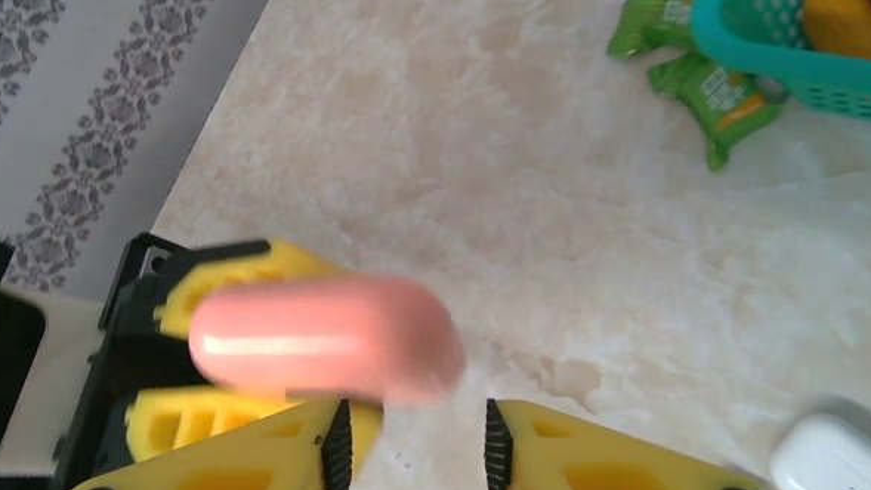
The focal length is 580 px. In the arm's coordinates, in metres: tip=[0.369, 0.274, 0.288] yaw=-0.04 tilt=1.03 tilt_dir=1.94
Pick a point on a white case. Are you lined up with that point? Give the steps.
White case: at (837, 468)
Spot straight below the gripper: (708, 468)
Error right in the picture ≈ 0.057 m
Error up in the picture ≈ -0.002 m
Picture right, in the arm's axes = (cos(yaw), sin(yaw)) = (cos(-0.04), sin(-0.04)) = (0.999, -0.040)
Picture up, in the arm's axes = (-sin(yaw), cos(yaw)) = (0.040, 0.999)
Move = error right × picture right + error up × picture up = 0.057 × (0.999, -0.040) + (-0.002) × (0.040, 0.999) = (0.057, -0.004) m
Target = tip + move = (0.369, 0.274) + (0.057, -0.004) = (0.426, 0.270) m
Length of the move = √(0.057² + (-0.004)²) = 0.057 m
Lined up (within 0.02 m)? 0.057 ≥ 0.02, so no
